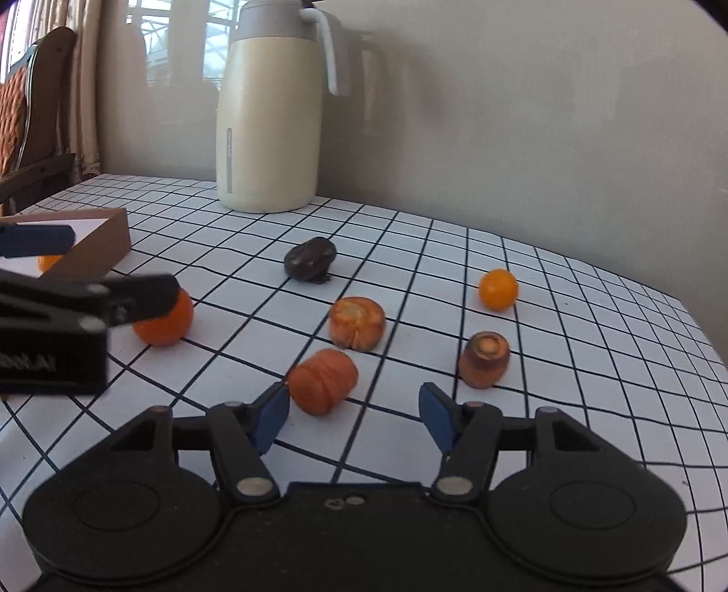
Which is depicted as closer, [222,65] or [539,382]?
[539,382]

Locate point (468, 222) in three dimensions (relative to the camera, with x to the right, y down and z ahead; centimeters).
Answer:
(15.6, -12.1, 44.6)

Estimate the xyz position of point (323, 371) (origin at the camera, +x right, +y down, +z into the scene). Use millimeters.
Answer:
(-16, 29, 157)

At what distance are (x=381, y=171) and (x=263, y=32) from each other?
0.252 metres

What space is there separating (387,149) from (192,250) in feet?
0.947

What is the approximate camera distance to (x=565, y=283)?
328 mm

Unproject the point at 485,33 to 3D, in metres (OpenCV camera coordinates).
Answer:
(0.164, -0.352, 0.301)

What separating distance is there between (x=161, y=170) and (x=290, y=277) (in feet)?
1.671

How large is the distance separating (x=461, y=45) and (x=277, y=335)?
413 mm

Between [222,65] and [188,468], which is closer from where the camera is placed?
[188,468]

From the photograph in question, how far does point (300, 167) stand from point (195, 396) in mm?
298

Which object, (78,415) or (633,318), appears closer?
(78,415)

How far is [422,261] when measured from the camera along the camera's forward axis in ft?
1.055

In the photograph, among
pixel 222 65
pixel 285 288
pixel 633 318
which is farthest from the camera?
pixel 222 65

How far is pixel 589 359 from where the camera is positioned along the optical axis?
0.728 ft

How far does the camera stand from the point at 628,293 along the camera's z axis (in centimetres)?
33.3

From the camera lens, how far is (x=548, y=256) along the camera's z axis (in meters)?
0.381

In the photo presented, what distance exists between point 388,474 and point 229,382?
0.323 feet

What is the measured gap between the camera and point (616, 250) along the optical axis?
385mm

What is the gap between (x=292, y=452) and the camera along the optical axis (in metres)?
0.147

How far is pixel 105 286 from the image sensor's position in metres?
0.090

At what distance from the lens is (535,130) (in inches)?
13.78

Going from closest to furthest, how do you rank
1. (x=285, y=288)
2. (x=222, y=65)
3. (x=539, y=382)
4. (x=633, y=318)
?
1. (x=539, y=382)
2. (x=285, y=288)
3. (x=633, y=318)
4. (x=222, y=65)
